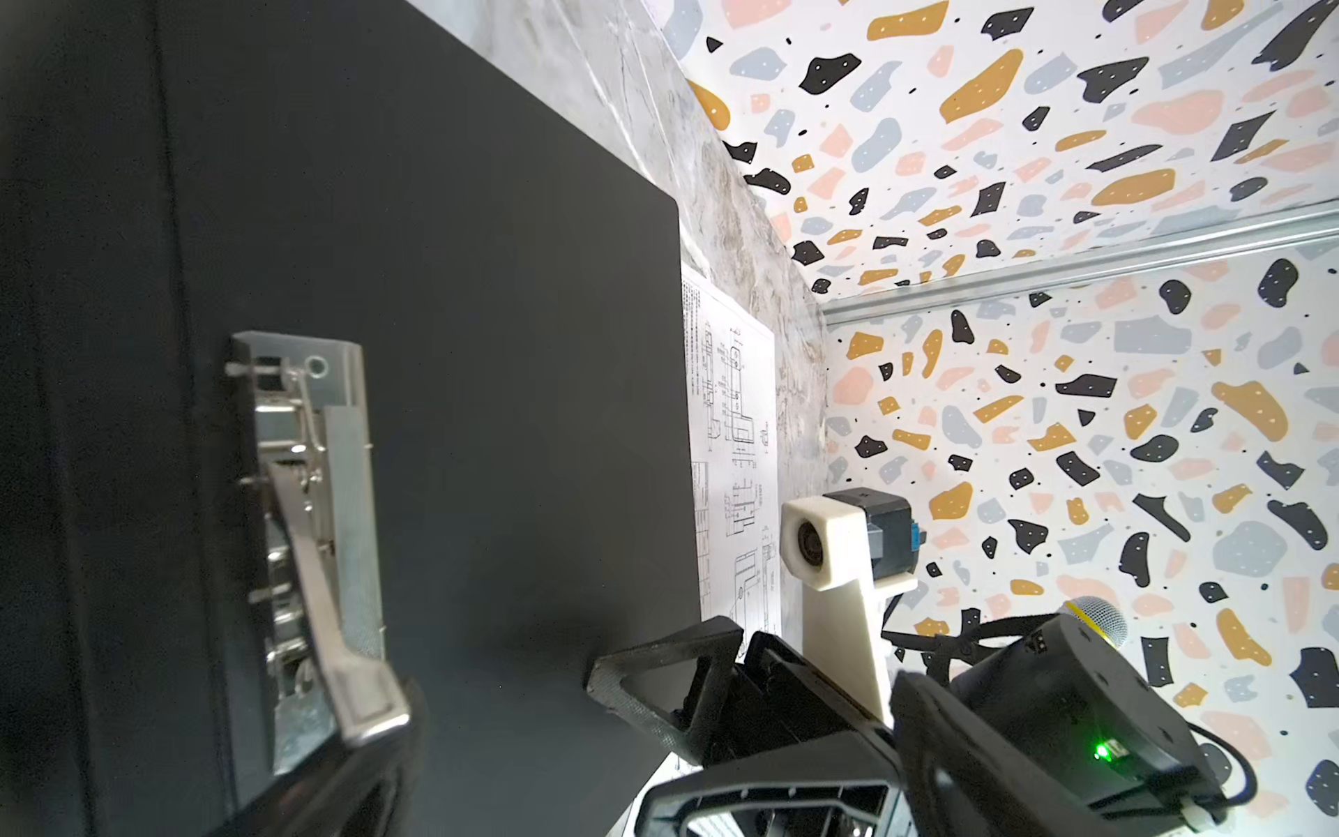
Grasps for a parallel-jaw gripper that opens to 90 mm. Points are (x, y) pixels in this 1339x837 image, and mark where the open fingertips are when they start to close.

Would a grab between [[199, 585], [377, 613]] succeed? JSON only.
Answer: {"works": true}

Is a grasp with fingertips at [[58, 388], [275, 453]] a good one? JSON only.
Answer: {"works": false, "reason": "misses"}

